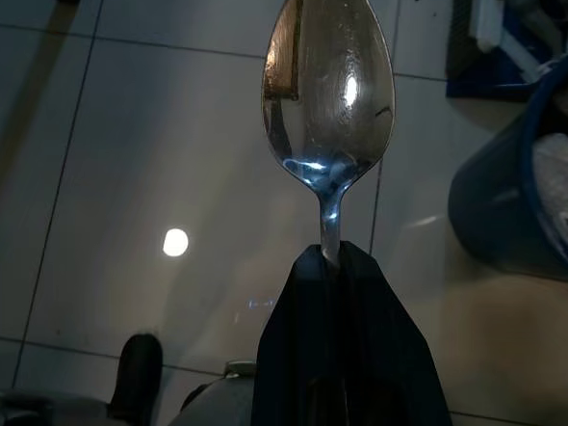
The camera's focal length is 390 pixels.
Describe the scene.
A dark gripper holds a shiny metal spoon above a pale tiled floor that reflects a bright light. A blue bin-like container stands on the right, with another blue object near the top right corner. Some dark and grey items are partly visible along the bottom left.
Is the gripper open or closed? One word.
Closed
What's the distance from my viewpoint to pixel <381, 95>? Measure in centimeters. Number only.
11.3
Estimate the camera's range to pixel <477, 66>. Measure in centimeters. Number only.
63.6
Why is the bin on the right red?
It isn't red; it's blue.
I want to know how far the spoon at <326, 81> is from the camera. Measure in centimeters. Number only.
11.2
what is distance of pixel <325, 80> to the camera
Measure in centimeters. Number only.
11.2
